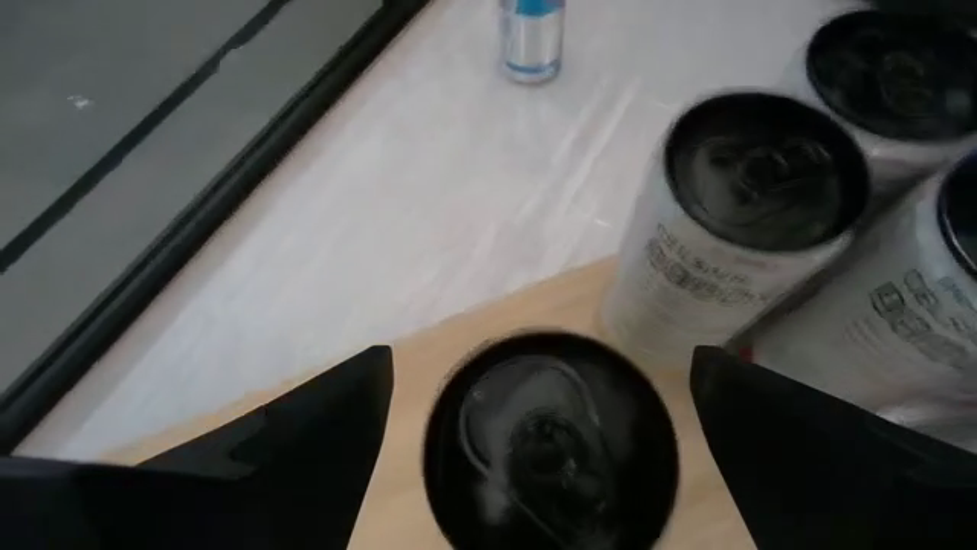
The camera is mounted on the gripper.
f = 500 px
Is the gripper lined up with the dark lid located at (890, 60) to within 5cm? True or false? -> false
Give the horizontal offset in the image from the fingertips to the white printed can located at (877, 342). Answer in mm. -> right by 108mm
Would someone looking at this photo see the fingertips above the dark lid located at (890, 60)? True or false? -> false
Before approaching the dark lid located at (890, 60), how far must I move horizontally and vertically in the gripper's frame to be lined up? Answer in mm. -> right by 109mm, up by 67mm
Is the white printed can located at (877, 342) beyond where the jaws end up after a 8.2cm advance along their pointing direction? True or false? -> false
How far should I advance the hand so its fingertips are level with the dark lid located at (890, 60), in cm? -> 6.4cm
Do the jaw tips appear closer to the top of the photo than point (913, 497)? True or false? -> true
